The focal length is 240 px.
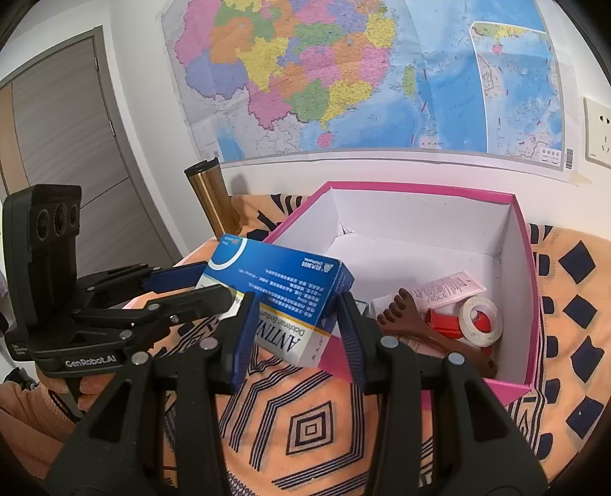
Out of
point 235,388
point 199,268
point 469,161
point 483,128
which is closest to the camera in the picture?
point 235,388

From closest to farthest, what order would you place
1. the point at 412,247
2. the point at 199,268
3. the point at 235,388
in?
the point at 235,388 → the point at 199,268 → the point at 412,247

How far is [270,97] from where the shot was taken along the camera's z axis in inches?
16.02

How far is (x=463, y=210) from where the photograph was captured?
0.26 metres

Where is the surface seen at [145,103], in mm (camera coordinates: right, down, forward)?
(-696, -631, 784)

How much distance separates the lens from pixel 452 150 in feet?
0.85

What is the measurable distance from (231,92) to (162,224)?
44.73 inches

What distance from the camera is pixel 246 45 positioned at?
35.4cm

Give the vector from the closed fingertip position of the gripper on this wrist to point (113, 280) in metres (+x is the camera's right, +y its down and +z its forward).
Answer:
(-0.143, -0.005, 0.012)

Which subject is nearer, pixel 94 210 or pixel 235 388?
pixel 235 388

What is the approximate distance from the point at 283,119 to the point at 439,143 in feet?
0.96

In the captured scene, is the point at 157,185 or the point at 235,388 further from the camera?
the point at 157,185

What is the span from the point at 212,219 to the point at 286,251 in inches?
17.39

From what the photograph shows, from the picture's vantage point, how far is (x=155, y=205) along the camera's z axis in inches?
49.86

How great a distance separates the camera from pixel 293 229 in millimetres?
322

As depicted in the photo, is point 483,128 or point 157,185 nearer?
point 483,128

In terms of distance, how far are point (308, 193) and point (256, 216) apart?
153mm

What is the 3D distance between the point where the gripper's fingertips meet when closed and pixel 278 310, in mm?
13

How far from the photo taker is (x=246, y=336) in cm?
8.5

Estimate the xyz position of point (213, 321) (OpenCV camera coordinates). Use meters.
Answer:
(-0.129, 0.127, 0.335)

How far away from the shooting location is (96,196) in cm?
96.7

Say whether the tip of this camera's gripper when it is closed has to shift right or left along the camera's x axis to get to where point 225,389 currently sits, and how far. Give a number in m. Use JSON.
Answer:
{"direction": "left", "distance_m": 0.025}

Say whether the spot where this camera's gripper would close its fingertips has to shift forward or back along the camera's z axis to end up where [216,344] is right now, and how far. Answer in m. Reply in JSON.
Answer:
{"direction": "back", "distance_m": 0.054}

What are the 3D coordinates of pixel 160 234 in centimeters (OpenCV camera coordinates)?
(-86.0, -3.3, 132.6)

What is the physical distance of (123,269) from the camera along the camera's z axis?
16.4 cm

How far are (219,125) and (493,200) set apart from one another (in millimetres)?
620

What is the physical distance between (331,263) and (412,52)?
12.20 inches
